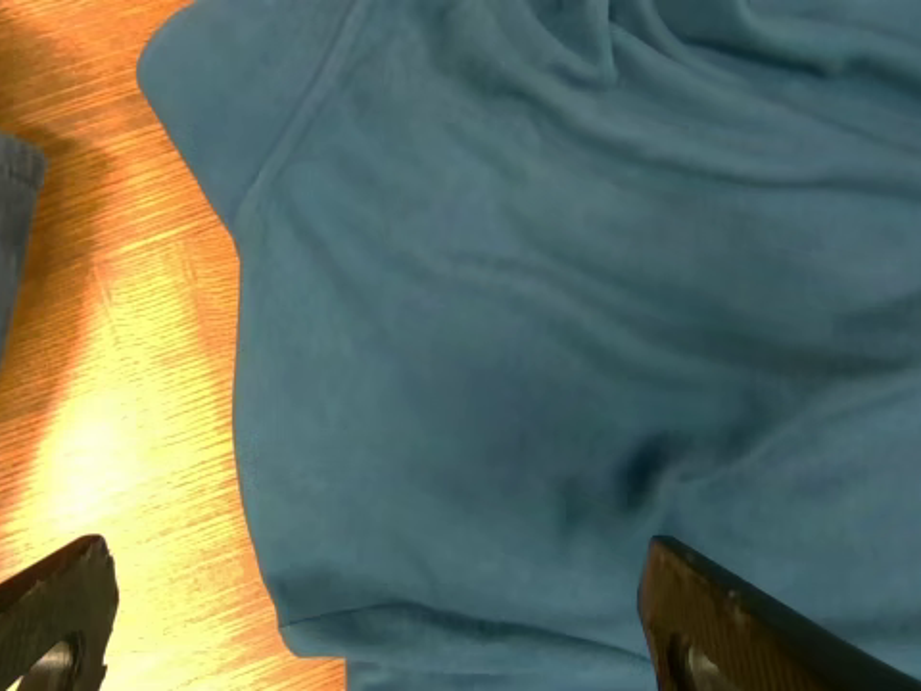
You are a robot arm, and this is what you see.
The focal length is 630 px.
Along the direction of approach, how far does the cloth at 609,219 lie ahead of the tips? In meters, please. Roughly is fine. 0.21
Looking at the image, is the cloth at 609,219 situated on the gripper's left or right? right
